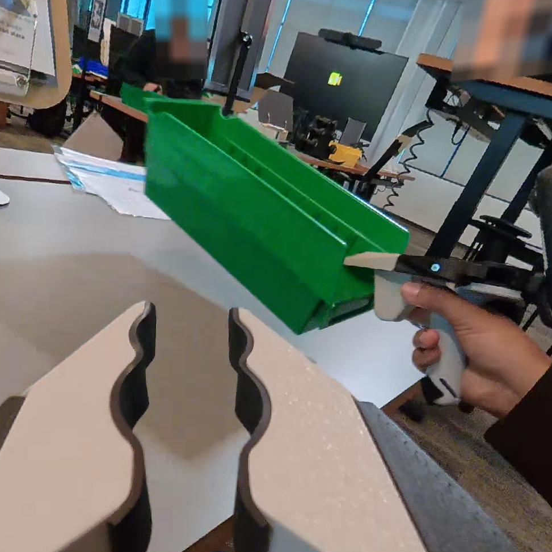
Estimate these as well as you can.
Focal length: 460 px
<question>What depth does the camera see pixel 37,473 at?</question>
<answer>It's about 6.7 cm away.</answer>
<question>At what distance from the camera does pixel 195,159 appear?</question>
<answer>Maybe 46.4 cm.</answer>
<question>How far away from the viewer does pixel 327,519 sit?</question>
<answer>Estimated at 6.7 cm.</answer>
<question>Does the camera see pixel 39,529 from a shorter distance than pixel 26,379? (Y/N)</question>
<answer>Y</answer>
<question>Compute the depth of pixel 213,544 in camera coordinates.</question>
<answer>Looks like 22.9 cm.</answer>
